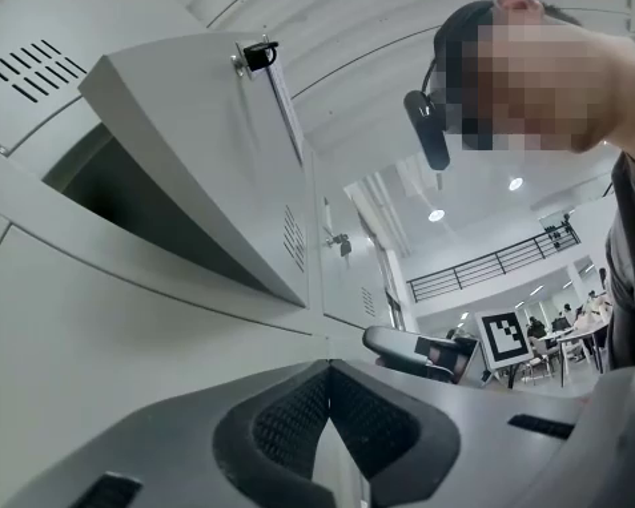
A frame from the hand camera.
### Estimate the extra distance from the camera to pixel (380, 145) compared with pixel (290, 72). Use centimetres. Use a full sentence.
Measured from the camera, pixel (380, 145) sits behind pixel (290, 72) by 49.4 cm.

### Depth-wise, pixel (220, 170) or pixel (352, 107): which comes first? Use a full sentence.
For pixel (220, 170) versus pixel (352, 107), closer to the camera is pixel (220, 170).

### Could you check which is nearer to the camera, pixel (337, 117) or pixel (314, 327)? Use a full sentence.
In this photo, of pixel (337, 117) and pixel (314, 327), the one closer to the camera is pixel (314, 327).

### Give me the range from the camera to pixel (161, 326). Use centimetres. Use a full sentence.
From the viewpoint of this photo, pixel (161, 326) is 10.0 cm away.

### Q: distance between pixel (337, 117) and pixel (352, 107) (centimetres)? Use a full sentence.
A straight line from pixel (337, 117) to pixel (352, 107) would be 13.9 cm long.

